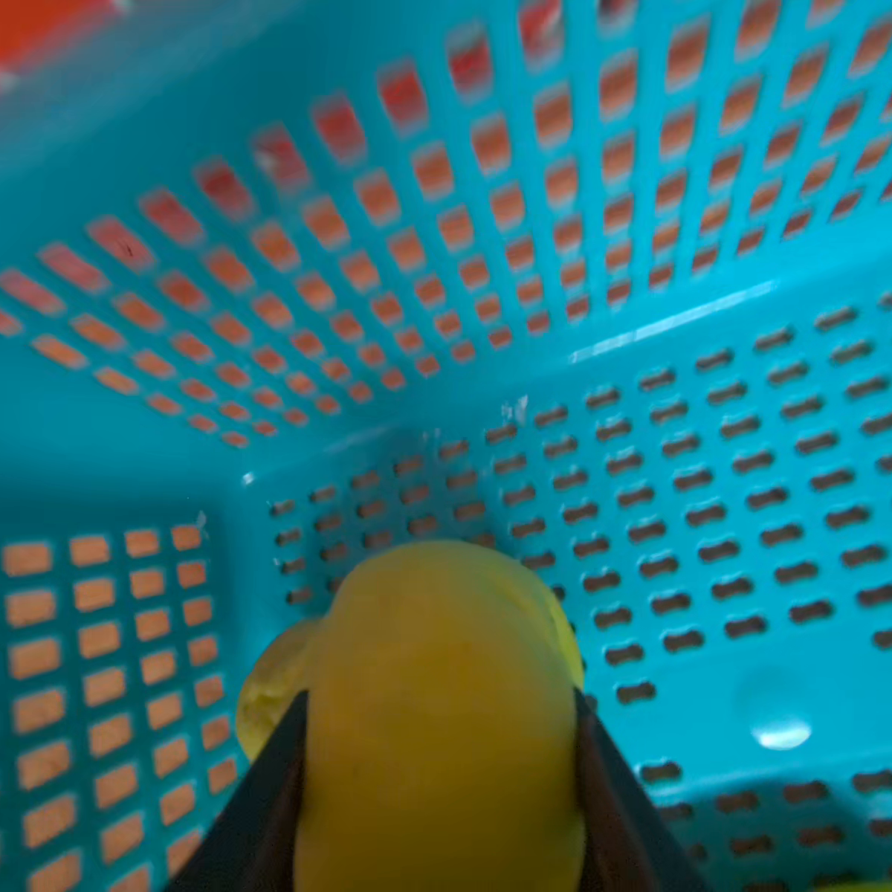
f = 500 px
Give the straight-line distance between the round yellow-orange fruit at 441,771 and the tool tip. A rough figure will do.
23 millimetres
